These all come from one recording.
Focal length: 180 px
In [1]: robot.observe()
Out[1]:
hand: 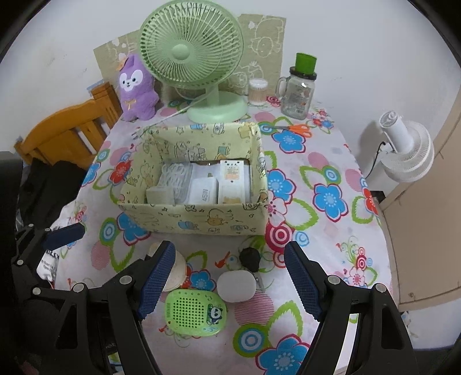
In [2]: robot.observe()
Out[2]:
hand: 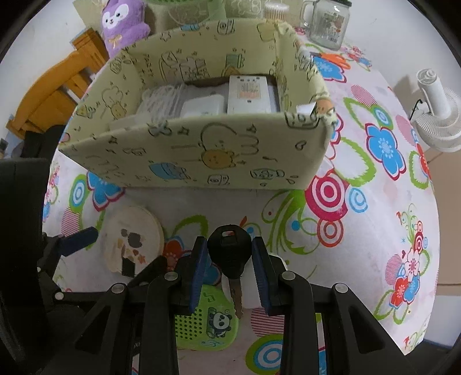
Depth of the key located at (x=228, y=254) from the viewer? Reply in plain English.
The range from the camera to the key located at (x=228, y=254) is 4.7 inches.
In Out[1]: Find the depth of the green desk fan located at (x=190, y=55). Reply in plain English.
The camera depth at the green desk fan located at (x=190, y=55) is 9.5 inches.
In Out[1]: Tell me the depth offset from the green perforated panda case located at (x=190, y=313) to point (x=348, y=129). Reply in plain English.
Depth-wise, point (x=348, y=129) exceeds the green perforated panda case located at (x=190, y=313) by 15.7 inches.
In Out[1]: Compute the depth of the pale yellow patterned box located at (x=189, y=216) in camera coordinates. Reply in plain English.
Relative to the camera, the pale yellow patterned box located at (x=189, y=216) sits at a depth of 8.4 inches.
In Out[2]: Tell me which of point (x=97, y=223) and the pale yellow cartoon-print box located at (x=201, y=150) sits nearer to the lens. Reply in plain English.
In the depth comparison of point (x=97, y=223) and the pale yellow cartoon-print box located at (x=201, y=150), the closer one is the pale yellow cartoon-print box located at (x=201, y=150).
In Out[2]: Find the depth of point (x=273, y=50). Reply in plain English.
Looking through the camera, point (x=273, y=50) is about 5.7 inches away.
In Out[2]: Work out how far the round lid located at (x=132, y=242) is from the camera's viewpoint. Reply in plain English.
The round lid located at (x=132, y=242) appears at a camera distance of 6.2 inches.
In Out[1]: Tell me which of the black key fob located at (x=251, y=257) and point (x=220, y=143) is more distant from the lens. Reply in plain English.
Between the black key fob located at (x=251, y=257) and point (x=220, y=143), the object deeper in the scene is point (x=220, y=143).
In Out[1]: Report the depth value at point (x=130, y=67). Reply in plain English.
From the lens, point (x=130, y=67) is about 14.2 inches away.
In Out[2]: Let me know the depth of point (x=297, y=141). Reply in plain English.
The camera is separated from point (x=297, y=141) by 3.2 inches.
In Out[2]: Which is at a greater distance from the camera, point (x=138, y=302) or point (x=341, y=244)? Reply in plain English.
Between point (x=341, y=244) and point (x=138, y=302), the one that lies farther from the camera is point (x=341, y=244).
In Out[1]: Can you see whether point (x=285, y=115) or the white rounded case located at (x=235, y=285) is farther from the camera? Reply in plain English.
Of the pair point (x=285, y=115) and the white rounded case located at (x=235, y=285), the one farther out is point (x=285, y=115).
